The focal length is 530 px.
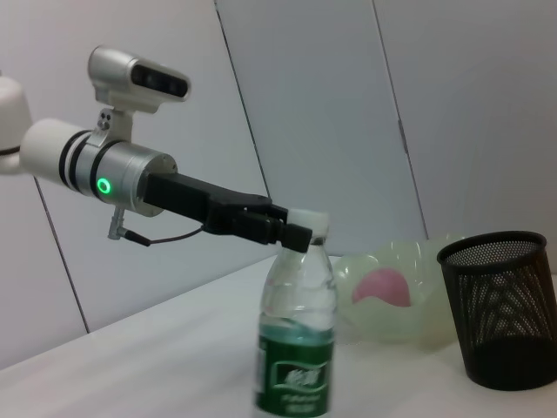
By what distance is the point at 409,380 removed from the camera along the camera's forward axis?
46.4 cm

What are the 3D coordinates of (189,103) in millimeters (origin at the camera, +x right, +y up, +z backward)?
(-178, 201, -990)

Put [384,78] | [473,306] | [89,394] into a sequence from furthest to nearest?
[384,78], [89,394], [473,306]

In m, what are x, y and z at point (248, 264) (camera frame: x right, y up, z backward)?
(-0.072, -0.109, -1.058)

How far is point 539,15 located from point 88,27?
27.72 inches

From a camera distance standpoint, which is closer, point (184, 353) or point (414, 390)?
point (414, 390)

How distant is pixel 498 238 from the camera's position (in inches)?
18.11

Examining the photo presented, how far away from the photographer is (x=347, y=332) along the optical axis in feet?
1.898

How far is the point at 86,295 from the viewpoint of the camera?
0.915m

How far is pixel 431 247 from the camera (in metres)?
0.663

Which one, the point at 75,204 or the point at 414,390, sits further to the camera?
the point at 75,204

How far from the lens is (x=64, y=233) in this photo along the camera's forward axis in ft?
2.940

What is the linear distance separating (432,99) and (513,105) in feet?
0.356

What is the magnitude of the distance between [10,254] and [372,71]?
0.633 m

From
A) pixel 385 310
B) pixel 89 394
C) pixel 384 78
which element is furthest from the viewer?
pixel 384 78

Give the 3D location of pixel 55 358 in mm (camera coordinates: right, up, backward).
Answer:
(-347, -224, -806)

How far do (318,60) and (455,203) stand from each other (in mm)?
309

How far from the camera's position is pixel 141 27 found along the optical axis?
0.944 metres

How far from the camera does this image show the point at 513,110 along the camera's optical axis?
0.581 m

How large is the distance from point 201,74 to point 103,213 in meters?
0.317

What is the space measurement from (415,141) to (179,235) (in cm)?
48.9

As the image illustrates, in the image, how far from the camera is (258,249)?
1.068 meters

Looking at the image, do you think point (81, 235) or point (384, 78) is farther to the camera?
point (81, 235)
